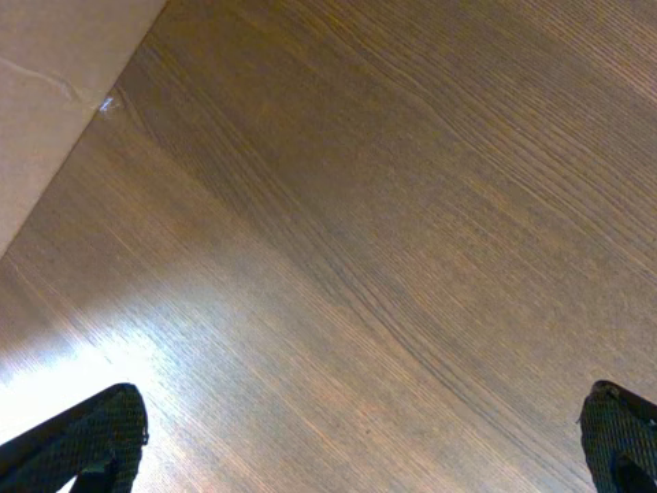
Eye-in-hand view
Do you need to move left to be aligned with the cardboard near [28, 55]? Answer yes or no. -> yes
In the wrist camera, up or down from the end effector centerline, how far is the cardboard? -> 55mm up
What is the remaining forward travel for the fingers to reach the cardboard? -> 322mm
